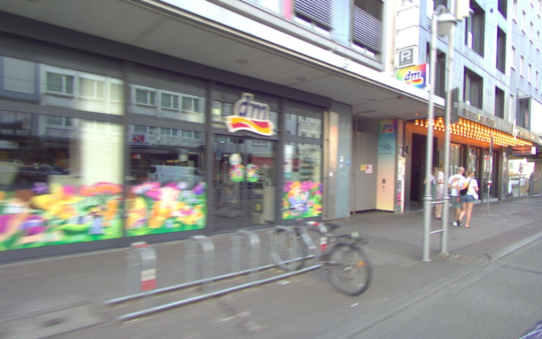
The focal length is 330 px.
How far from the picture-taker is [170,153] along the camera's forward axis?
693 inches

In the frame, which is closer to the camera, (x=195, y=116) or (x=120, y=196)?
(x=120, y=196)

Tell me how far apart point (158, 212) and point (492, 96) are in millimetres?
19252

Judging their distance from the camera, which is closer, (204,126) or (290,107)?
(204,126)

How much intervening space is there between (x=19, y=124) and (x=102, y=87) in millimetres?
9895

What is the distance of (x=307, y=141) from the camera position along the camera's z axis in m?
8.88

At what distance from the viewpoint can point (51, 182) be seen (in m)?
5.00

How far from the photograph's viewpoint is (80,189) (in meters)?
5.27

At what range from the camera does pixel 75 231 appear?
521cm

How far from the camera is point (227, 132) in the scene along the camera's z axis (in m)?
7.15

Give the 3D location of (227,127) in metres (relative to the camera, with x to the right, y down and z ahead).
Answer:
(-0.94, -0.87, 7.17)

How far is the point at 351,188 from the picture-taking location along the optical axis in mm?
11663

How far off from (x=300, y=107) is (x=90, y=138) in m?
5.13

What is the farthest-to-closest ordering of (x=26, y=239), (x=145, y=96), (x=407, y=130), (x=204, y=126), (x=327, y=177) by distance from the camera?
1. (x=407, y=130)
2. (x=327, y=177)
3. (x=145, y=96)
4. (x=204, y=126)
5. (x=26, y=239)

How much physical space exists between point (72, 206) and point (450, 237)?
815 cm

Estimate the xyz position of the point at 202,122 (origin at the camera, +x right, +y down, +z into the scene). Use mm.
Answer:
(-1405, -919, 6766)

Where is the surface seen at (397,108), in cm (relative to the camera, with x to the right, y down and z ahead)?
(423, -194, 1115)

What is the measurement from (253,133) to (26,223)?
15.1ft

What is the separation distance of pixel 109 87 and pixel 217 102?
2757mm

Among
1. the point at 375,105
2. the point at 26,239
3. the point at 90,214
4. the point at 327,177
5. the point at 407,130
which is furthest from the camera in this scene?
the point at 407,130

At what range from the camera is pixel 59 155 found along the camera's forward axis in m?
5.08

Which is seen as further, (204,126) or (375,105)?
(375,105)

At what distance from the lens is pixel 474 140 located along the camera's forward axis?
17134 millimetres
